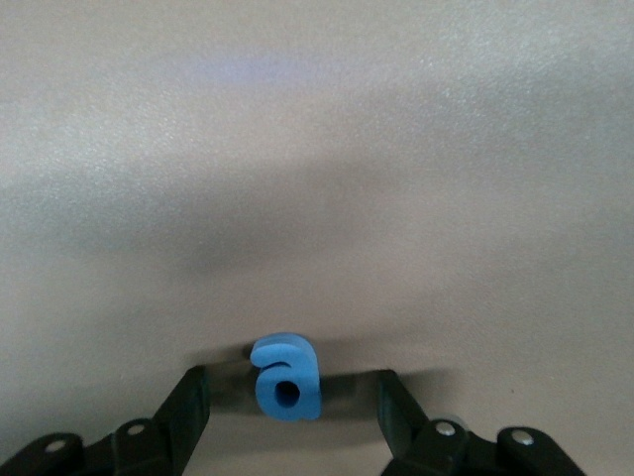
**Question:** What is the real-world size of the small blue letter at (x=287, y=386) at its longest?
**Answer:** Roughly 3.4 centimeters

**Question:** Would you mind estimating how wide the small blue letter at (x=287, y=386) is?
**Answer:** Roughly 2.3 centimeters

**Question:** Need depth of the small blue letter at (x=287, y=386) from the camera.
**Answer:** Roughly 14.8 centimeters

